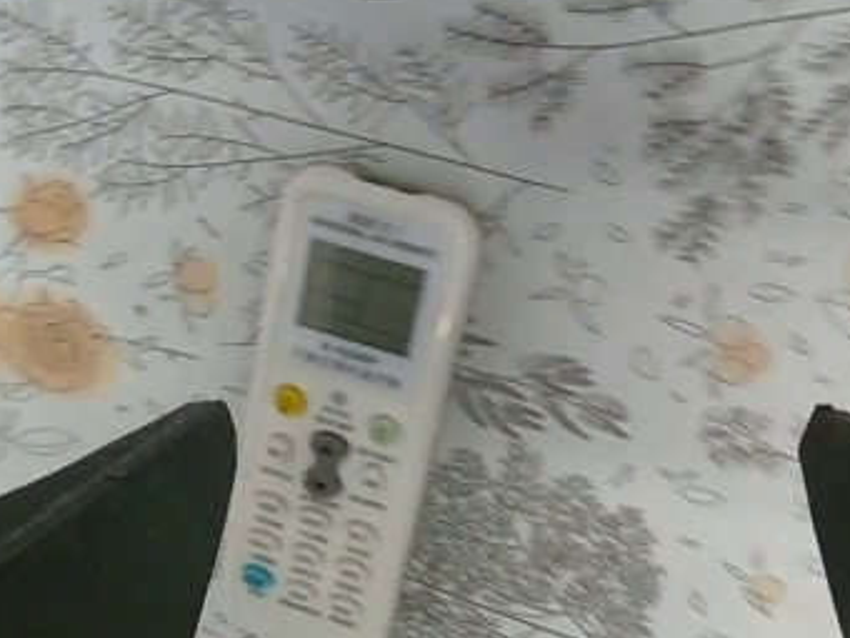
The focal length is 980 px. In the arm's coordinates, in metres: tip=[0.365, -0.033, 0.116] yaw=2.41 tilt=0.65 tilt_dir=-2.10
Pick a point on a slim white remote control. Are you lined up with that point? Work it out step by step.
Slim white remote control: pixel (373, 263)
Going straight down, the gripper lands at: (584, 286)
Offset right in the image ≈ -0.048 m
Offset up in the image ≈ 0.008 m
Image right, in the arm's axes = (cos(yaw), sin(yaw)) = (cos(2.41), sin(2.41)) = (-0.744, 0.668)
Image up, in the arm's axes = (-sin(yaw), cos(yaw)) = (-0.668, -0.744)
Move = offset right × image right + offset up × image up = -0.048 × (-0.744, 0.668) + 0.008 × (-0.668, -0.744) = (0.030, -0.038) m
New position = tip + move = (0.365, -0.033) + (0.030, -0.038) = (0.395, -0.071) m
Length of the move = √(0.030² + (-0.038)²) = 0.048 m
Lined up (within 0.02 m)? 0.048 ≥ 0.02, so no
